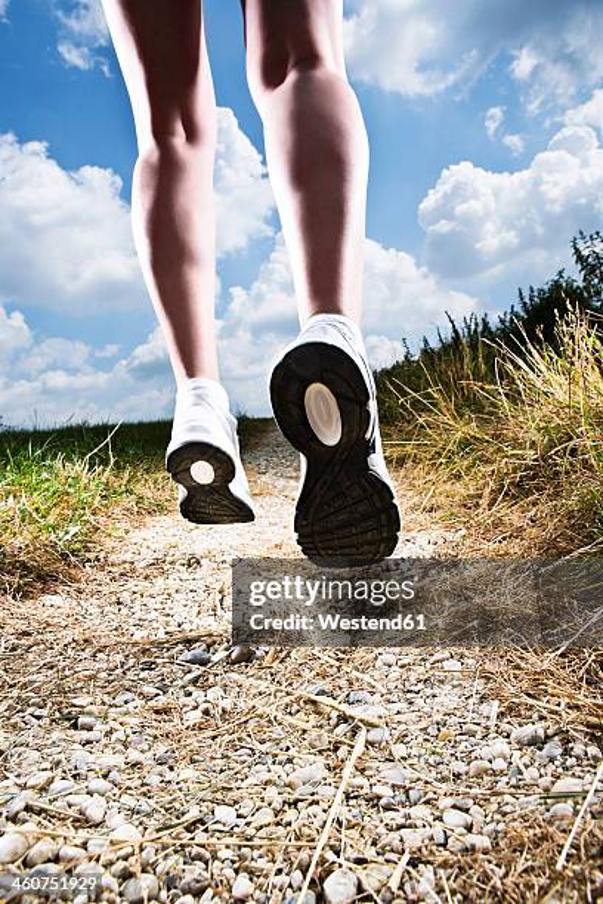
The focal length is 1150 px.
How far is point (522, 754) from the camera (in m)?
1.070
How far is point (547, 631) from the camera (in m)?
1.302
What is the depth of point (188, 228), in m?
1.318
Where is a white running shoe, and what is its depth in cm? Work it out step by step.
Location: (336, 445)
Edge pixels: (315, 315), (353, 563)
Size in pixels = sqrt((353 - 315)**2 + (563 - 315)**2) = 251 px
Actual size ~ 24.0 cm
Depth = focal length * actual size / size in pixels = 1150 * 24.0 / 251 = 110.0 cm
